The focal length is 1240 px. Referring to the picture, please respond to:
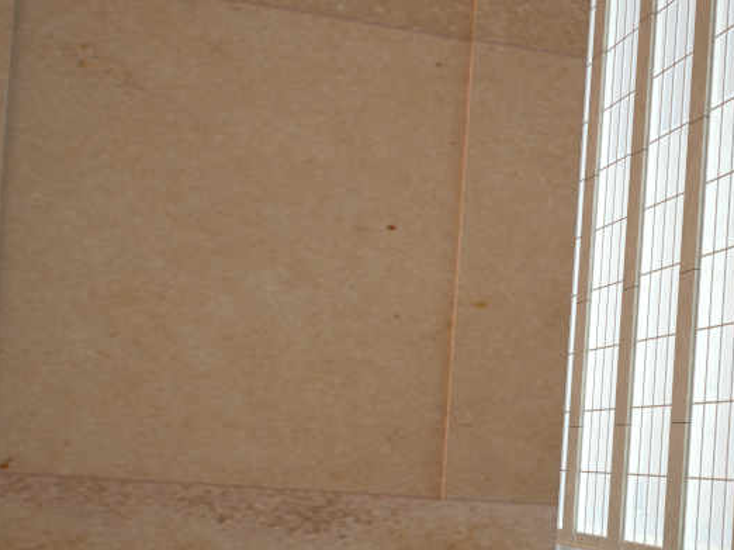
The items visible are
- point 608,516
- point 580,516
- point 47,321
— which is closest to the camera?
point 47,321

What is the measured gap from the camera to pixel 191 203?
542 cm

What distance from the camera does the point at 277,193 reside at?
5.50m

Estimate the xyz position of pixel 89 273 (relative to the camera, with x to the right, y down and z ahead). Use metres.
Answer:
(-1.13, 0.00, 5.29)

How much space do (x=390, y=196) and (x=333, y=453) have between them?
3.82ft

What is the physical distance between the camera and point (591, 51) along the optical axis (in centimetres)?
3662

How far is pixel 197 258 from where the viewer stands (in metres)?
5.39

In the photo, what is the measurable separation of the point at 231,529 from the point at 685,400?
2365 cm

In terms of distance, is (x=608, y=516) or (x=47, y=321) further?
(x=608, y=516)

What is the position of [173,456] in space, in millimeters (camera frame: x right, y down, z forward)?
(-808, 761, 5263)

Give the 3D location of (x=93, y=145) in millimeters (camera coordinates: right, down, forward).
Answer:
(-1116, -519, 5369)

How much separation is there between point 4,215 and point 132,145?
59 cm

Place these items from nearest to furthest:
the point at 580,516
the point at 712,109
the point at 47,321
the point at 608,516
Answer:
the point at 47,321 → the point at 712,109 → the point at 608,516 → the point at 580,516

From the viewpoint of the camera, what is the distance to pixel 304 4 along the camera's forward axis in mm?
5635

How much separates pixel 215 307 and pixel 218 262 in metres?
0.19

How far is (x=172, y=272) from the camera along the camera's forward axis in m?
5.37

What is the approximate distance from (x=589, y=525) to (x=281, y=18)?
2871 centimetres

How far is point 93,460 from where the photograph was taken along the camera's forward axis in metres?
5.19

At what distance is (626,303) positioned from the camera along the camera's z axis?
31524mm

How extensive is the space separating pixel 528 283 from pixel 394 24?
4.22ft

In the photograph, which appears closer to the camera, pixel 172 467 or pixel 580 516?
pixel 172 467

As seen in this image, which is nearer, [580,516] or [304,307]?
[304,307]

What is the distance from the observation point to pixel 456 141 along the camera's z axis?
570cm
